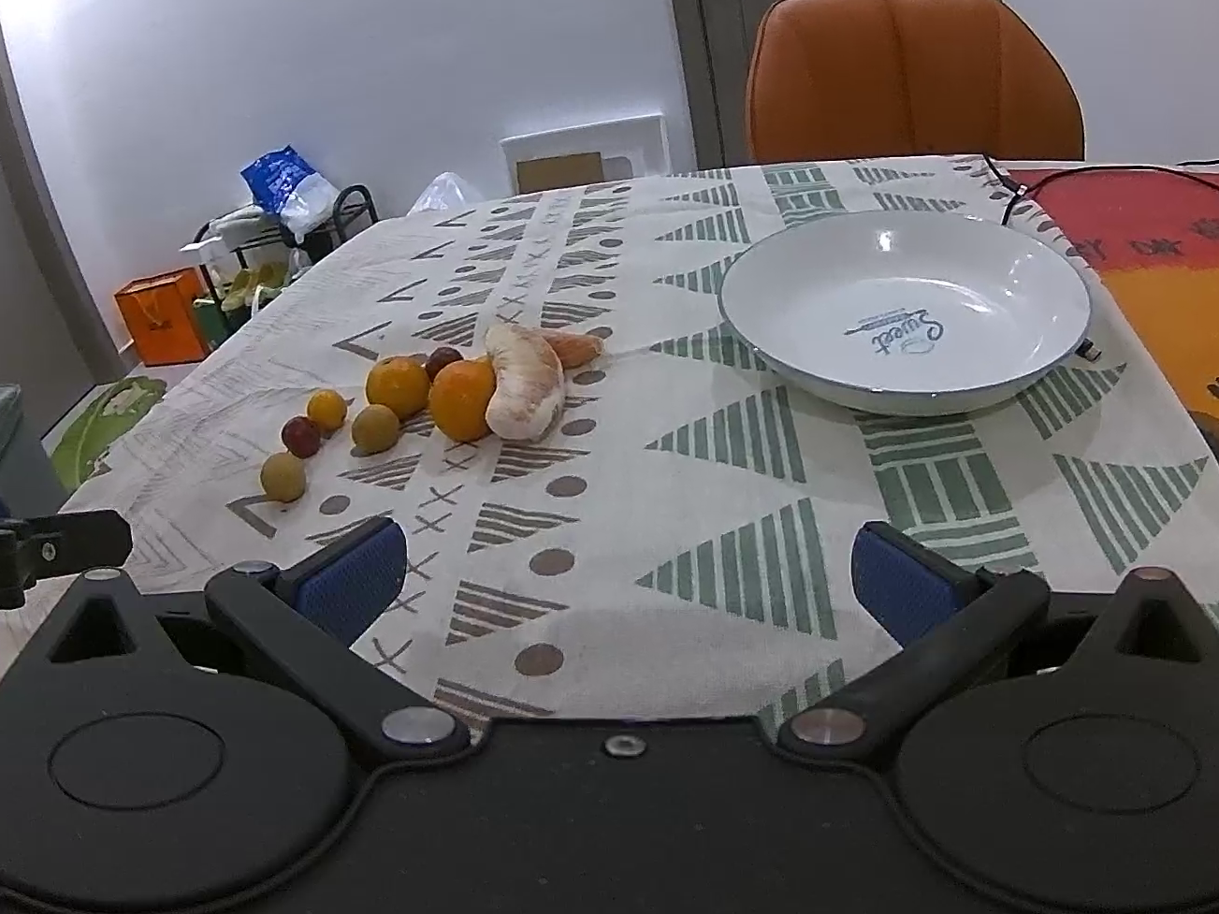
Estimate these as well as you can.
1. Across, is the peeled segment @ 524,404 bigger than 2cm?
yes
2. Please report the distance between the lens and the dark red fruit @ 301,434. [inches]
around 14.8in
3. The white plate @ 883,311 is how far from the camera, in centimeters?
around 39.4cm
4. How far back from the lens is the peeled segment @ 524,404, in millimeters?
around 346mm
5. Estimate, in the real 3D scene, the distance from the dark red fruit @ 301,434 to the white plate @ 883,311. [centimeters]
around 35.0cm
